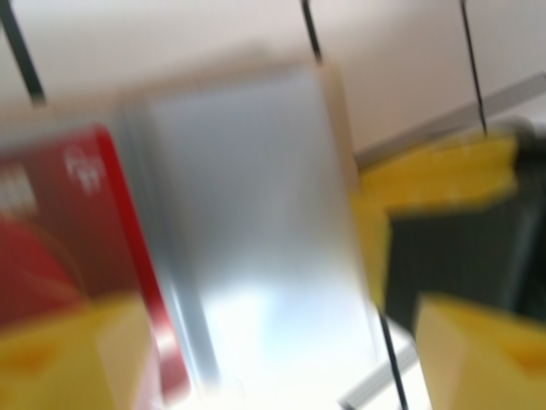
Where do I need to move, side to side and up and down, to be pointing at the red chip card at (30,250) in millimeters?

67 millimetres left / 8 millimetres up.

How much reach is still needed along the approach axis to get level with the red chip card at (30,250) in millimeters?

14 millimetres.

